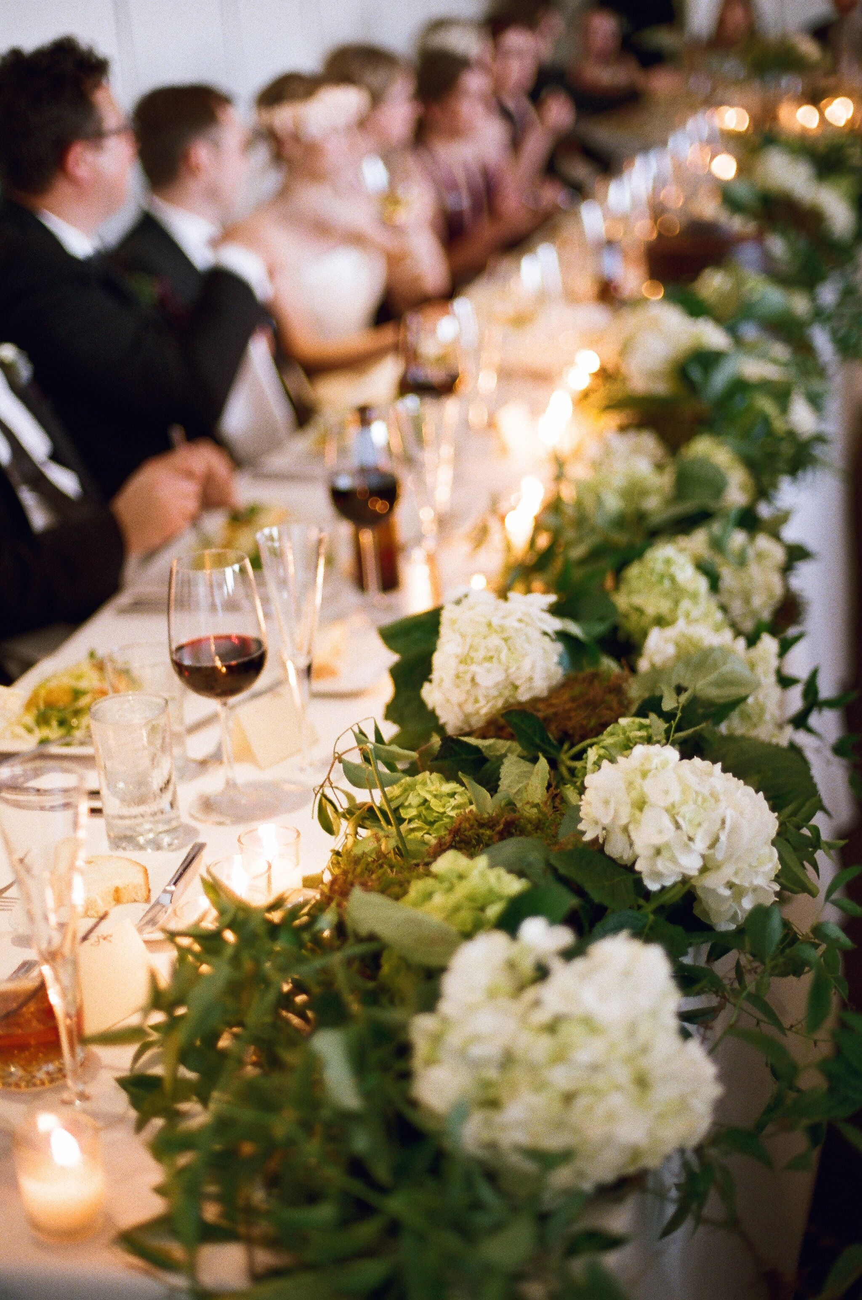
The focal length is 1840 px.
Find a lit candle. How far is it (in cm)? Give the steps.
Pixel: (60, 1173)
Edge pixels: (49, 1112), (70, 1237)
Apparent span = √((70 − 49)² + (1237 − 1112)²) = 127 px
Physical span ≈ 7.0 cm
Depth = focal length × physical span / apparent span = 1840 × 7.0 / 127 = 101.4 cm
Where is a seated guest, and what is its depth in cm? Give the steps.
Pixel: (191, 234)
Edge pixels: (163, 86), (251, 458)
Apparent span = √((251 − 163)² + (458 − 86)²) = 382 px
Physical span ≈ 63.1 cm
Depth = focal length × physical span / apparent span = 1840 × 63.1 / 382 = 303.9 cm
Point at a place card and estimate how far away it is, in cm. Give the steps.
Pixel: (113, 975)
Edge pixels: (100, 1032), (125, 917)
Apparent span = √((125 − 100)² + (1032 − 917)²) = 118 px
Physical span ≈ 7.6 cm
Depth = focal length × physical span / apparent span = 1840 × 7.6 / 118 = 118.5 cm
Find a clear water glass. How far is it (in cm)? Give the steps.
Pixel: (137, 771)
Edge pixels: (125, 692), (147, 849)
Apparent span = √((147 − 125)² + (849 − 692)²) = 159 px
Physical span ≈ 11.7 cm
Depth = focal length × physical span / apparent span = 1840 × 11.7 / 159 = 135.4 cm
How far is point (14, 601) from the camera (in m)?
2.069
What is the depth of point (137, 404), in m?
2.645
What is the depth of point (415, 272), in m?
4.048
